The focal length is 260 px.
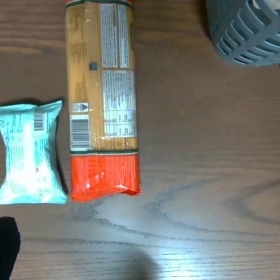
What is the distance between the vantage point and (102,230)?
1.158 ft

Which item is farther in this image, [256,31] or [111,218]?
[111,218]

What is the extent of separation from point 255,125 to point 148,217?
0.189m

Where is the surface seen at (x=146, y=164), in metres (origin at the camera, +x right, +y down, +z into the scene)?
(0.009, 0.033, 0.350)

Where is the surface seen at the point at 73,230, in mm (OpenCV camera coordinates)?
(-88, 121, 353)

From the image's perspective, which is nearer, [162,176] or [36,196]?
[36,196]

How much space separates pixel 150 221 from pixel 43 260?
0.153 m

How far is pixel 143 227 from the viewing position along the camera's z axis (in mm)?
353

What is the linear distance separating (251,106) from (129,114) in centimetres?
16.3

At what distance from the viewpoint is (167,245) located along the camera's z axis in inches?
13.95

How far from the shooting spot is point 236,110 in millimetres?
348

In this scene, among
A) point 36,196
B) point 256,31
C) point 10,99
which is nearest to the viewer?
point 256,31

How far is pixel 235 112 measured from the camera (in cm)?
34.8

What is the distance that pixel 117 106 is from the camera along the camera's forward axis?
1.029 ft

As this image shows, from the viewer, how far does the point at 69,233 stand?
35.3 cm

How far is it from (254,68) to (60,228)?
13.20 inches

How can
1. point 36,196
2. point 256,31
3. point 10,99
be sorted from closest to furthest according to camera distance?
1. point 256,31
2. point 36,196
3. point 10,99

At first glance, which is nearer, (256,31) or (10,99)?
(256,31)

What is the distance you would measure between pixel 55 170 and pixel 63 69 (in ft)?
0.428

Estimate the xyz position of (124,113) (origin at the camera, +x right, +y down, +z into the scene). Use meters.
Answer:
(-0.018, -0.032, 0.316)

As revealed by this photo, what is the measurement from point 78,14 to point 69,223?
0.866 feet

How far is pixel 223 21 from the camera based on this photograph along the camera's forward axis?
0.252 meters

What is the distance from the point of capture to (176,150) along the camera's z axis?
349 mm
